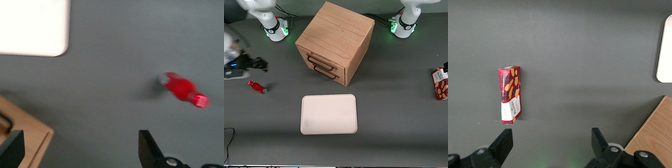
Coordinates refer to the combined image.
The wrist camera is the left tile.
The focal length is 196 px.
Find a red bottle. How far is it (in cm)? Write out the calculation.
Location: (184, 90)
Edges: (177, 98), (191, 81)
Apparent size = sqrt((191 - 177)^2 + (98 - 81)^2) = 22 px
True size: about 5.0 cm
Depth = focal length * true size / apparent size = 196 * 5.0 / 22 = 44.5 cm
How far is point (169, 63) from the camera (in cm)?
56.0
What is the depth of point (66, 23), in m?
0.547
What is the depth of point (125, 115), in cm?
58.9
